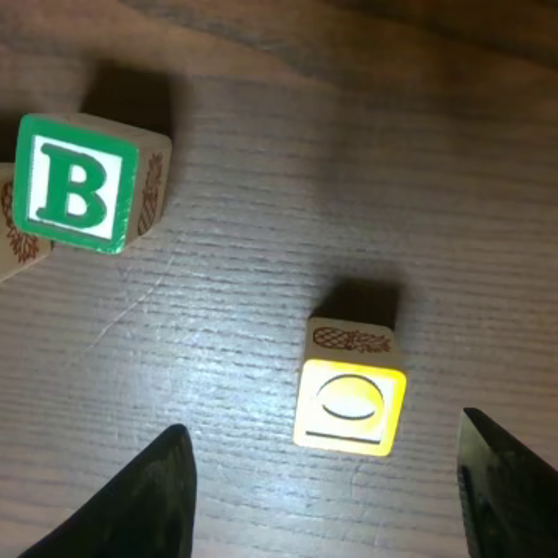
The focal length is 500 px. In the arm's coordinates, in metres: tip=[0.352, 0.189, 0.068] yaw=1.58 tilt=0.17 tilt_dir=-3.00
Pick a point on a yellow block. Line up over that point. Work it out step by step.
Yellow block: pixel (352, 394)
Going straight down, the gripper lands at: (315, 355)
Gap right in the picture ≈ 0.011 m
Gap up in the picture ≈ -0.011 m
Picture right, in the arm's axes = (cos(yaw), sin(yaw)) = (cos(1.58), sin(1.58)) = (-0.009, 1.000)
Picture up, in the arm's axes = (-sin(yaw), cos(yaw)) = (-1.000, -0.009)
Move = gap right × picture right + gap up × picture up = 0.011 × (-0.009, 1.000) + (-0.011) × (-1.000, -0.009) = (0.011, 0.011) m
Goal = tip + move = (0.352, 0.189) + (0.011, 0.011) = (0.363, 0.200) m
Length of the move = √(0.011² + 0.011²) = 0.016 m
Lined up already (within 0.02 m)? 0.016 < 0.02, so yes
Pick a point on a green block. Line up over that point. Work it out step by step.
Green block: pixel (90, 177)
Going straight down, the gripper lands at: (315, 355)
Gap right in the picture ≈ -0.057 m
Gap up in the picture ≈ 0.050 m
Picture right, in the arm's axes = (cos(yaw), sin(yaw)) = (cos(1.58), sin(1.58)) = (-0.009, 1.000)
Picture up, in the arm's axes = (-sin(yaw), cos(yaw)) = (-1.000, -0.009)
Move = gap right × picture right + gap up × picture up = -0.057 × (-0.009, 1.000) + 0.050 × (-1.000, -0.009) = (-0.049, -0.057) m
Goal = tip + move = (0.352, 0.189) + (-0.049, -0.057) = (0.303, 0.132) m
Length of the move = √((-0.049)² + (-0.057)²) = 0.075 m
Lined up already (within 0.02 m)? 0.075 ≥ 0.02, so no
